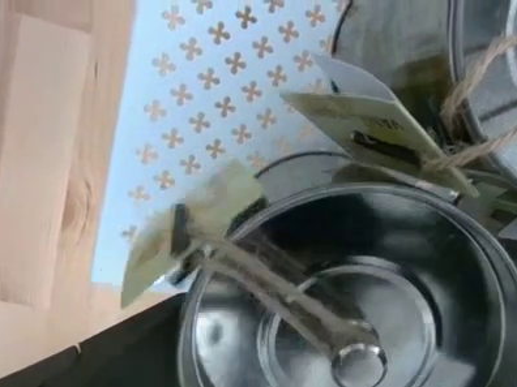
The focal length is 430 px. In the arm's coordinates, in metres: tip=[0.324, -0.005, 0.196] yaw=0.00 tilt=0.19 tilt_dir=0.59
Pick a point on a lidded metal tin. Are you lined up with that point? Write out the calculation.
Lidded metal tin: at (350, 325)
Spot straight below the gripper: (349, 309)
Gap right in the image ~ -0.005 m
Gap up in the image ~ 0.006 m (as if seen from straight overhead; perspective puts the point's pixel below the landing spot)
Image right, in the arm's axes = (cos(yaw), sin(yaw)) = (cos(0.00), sin(0.00)) = (1.000, 0.000)
Image up, in the arm's axes = (-sin(yaw), cos(yaw)) = (0.000, 1.000)
Move = gap right * image right + gap up * image up = -0.005 * (1.000, 0.000) + 0.006 * (0.000, 1.000) = (-0.005, 0.006) m
New position = tip + move = (0.324, -0.005) + (-0.005, 0.006) = (0.319, 0.001) m
Length of the move = sqrt((-0.005)**2 + 0.006**2) = 0.008 m
Lined up (within 0.02 m)? 0.008 < 0.02, so yes
